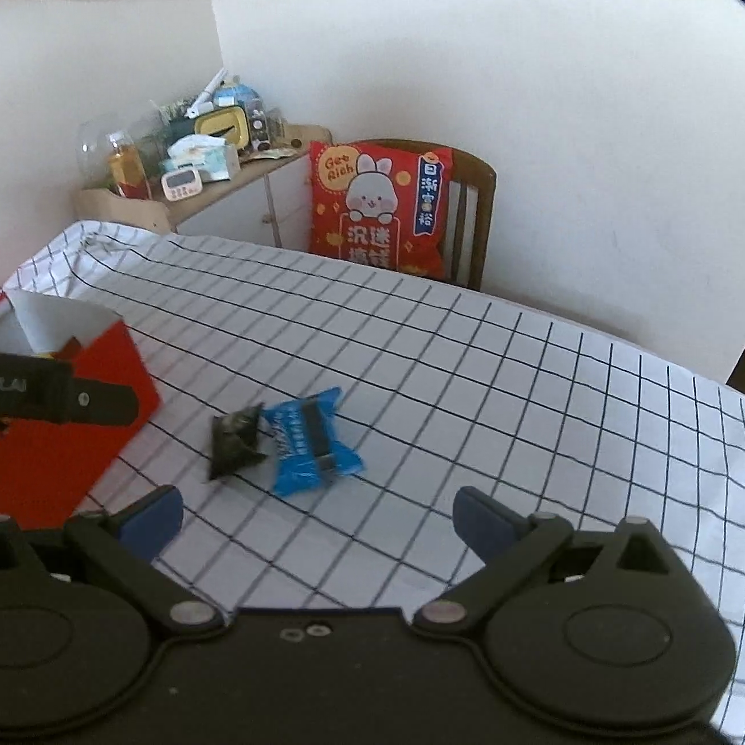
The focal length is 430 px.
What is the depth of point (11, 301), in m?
0.445
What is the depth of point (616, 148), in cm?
66.5
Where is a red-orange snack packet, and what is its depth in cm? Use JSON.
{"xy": [378, 200], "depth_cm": 94.0}
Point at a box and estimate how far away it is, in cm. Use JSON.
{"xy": [40, 469], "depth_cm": 28.5}
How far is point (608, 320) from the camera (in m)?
0.951
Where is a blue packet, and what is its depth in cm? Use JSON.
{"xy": [311, 454], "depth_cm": 31.2}
